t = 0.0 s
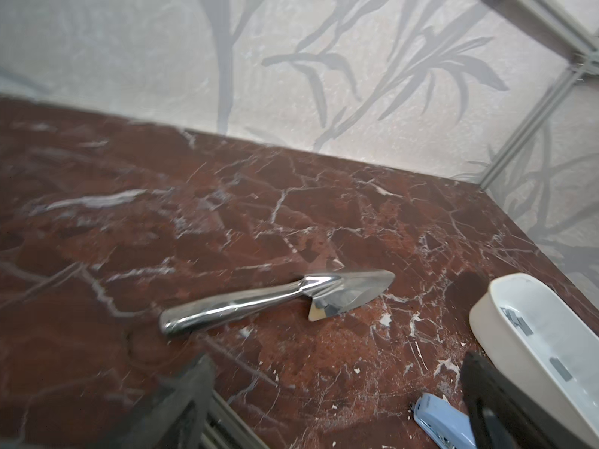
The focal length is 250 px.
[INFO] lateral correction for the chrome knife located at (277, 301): left
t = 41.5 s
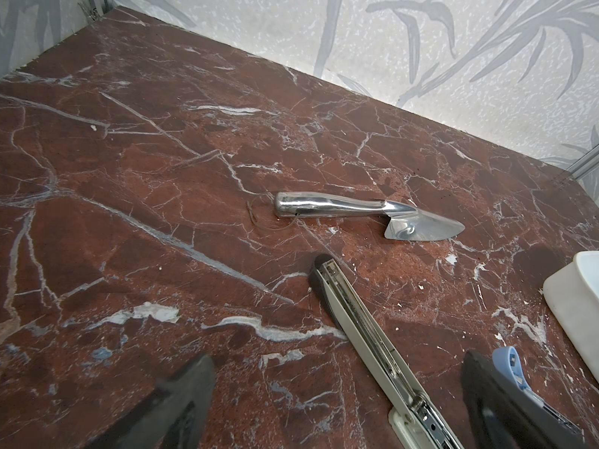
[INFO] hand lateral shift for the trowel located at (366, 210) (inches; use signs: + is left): -1.6
